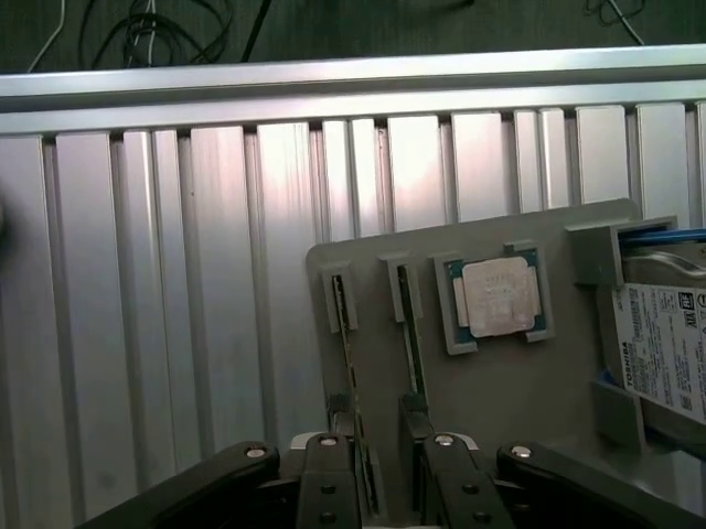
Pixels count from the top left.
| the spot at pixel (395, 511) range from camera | 25.8 cm |
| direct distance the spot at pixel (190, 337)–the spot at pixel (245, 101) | 14.8 cm |
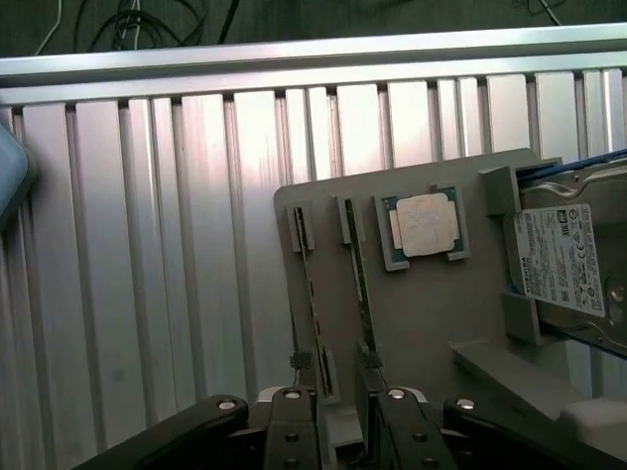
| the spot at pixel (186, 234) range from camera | 30.0 cm |
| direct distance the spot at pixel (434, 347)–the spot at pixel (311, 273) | 11.1 cm |
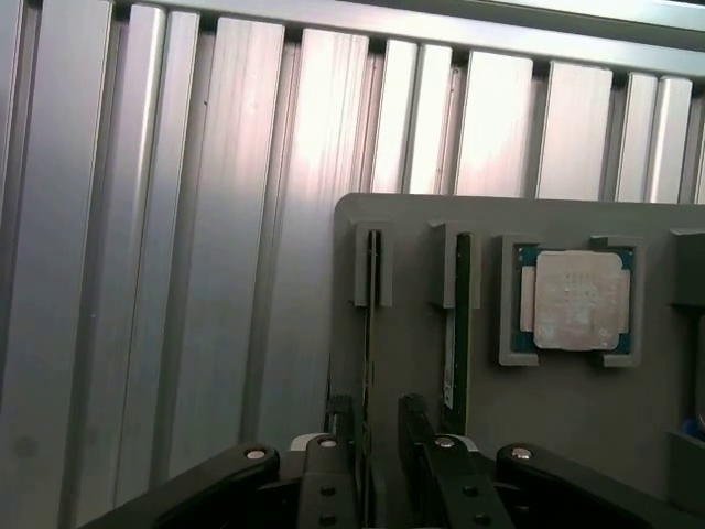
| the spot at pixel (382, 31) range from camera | 20.5 cm |
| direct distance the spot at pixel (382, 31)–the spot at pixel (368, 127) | 4.6 cm |
